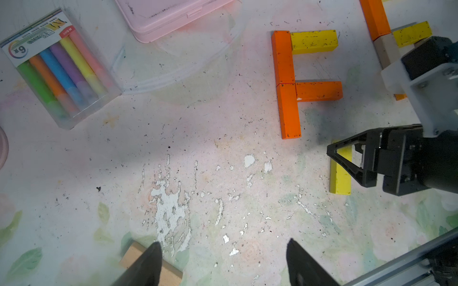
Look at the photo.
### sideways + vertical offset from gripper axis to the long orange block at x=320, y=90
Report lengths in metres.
Go 0.170 m right and 0.052 m up.

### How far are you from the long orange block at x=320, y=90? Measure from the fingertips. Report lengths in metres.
Approximately 0.295 m.

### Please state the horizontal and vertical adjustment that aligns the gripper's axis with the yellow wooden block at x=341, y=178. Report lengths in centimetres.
It's 20.4 cm right and 7.4 cm down.

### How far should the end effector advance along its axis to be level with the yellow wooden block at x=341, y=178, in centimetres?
Approximately 16.7 cm.

